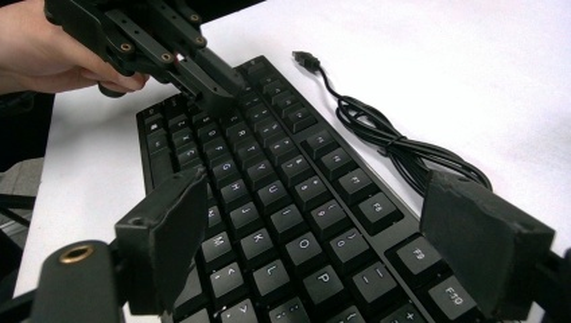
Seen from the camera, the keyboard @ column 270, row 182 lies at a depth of 6.7 in.
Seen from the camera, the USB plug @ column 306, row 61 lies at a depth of 10.5 in.
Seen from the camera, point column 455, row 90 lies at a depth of 8.4 in.
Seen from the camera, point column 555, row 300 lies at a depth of 2.3 in.
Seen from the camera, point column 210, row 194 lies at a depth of 6.9 in.
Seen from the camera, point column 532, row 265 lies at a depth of 2.4 in.
